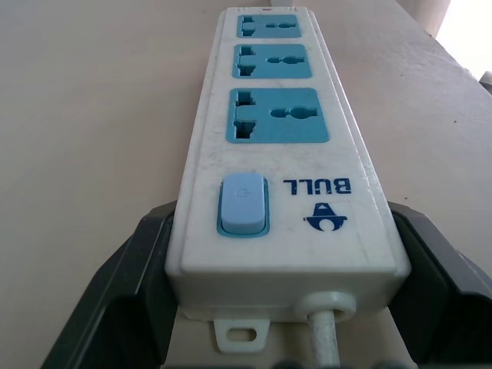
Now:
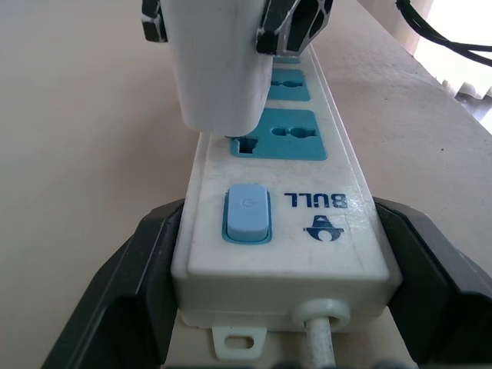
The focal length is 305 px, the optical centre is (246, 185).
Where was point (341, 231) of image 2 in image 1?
[344, 219]
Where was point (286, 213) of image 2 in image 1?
[285, 202]
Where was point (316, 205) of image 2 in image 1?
[317, 192]
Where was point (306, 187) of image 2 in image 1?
[307, 173]
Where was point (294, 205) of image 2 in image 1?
[294, 193]
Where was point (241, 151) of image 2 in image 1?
[238, 136]
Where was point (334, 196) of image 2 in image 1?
[337, 181]
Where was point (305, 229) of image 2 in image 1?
[305, 219]
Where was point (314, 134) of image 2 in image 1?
[316, 113]
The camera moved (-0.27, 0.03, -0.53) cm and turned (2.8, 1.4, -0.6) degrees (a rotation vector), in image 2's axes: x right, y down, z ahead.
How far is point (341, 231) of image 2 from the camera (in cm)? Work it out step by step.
In image 1: (344, 219)
Lens distortion: small
With the camera's turn undone = (344, 219) rotated by (-2.8, -1.4, 0.6) degrees = (336, 235)
Disparity in x = 336 - 341 = -5 px, too small to triangulate
Depth ≈ 8.1 cm
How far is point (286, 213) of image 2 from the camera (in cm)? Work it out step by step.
In image 1: (285, 202)
Lens distortion: small
With the camera's turn undone = (285, 202) rotated by (-2.8, -1.4, 0.6) degrees = (277, 217)
Disparity in x = 277 - 286 = -9 px, too small to triangulate
Depth ≈ 8.5 cm
